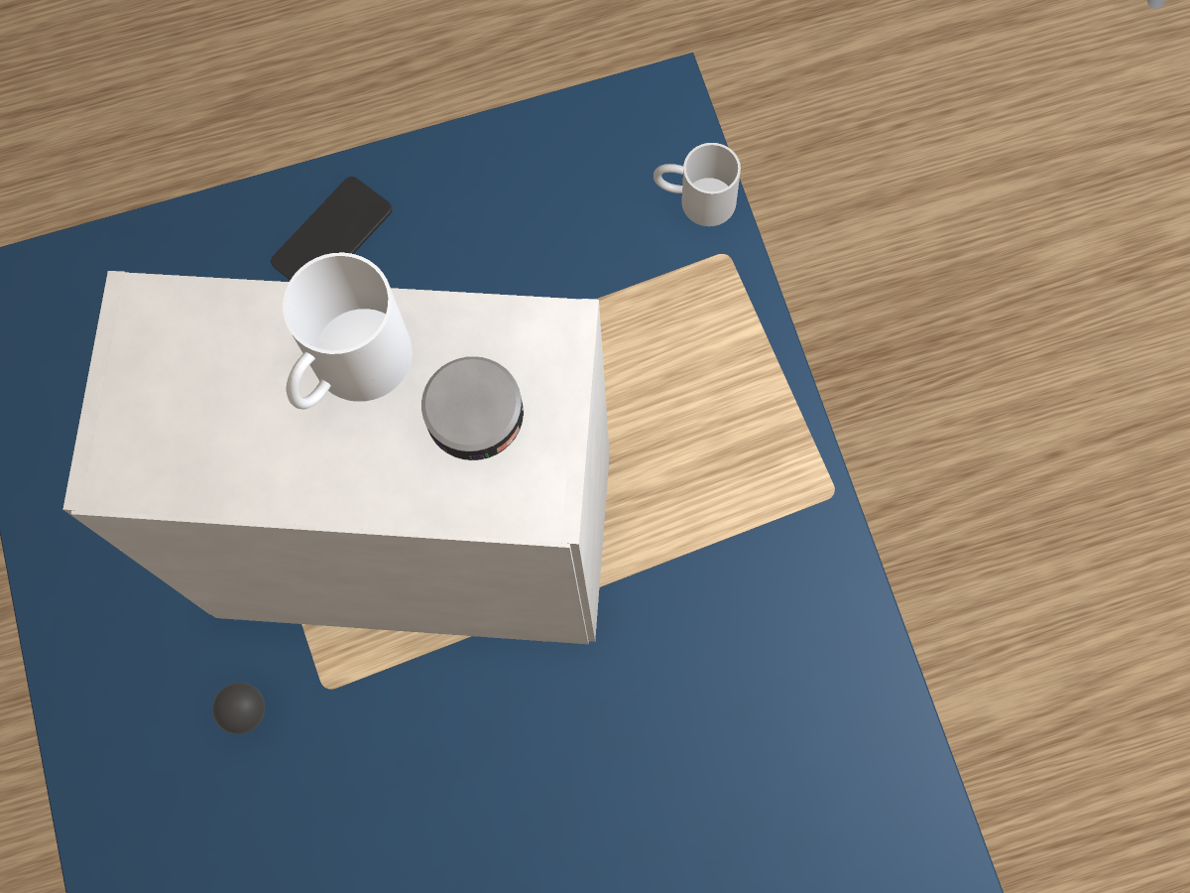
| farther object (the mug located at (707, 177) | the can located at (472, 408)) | The mug. |
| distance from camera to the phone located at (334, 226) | 1.87 m. |
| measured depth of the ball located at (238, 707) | 1.65 m. |
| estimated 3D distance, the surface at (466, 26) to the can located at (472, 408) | 1.60 m. |
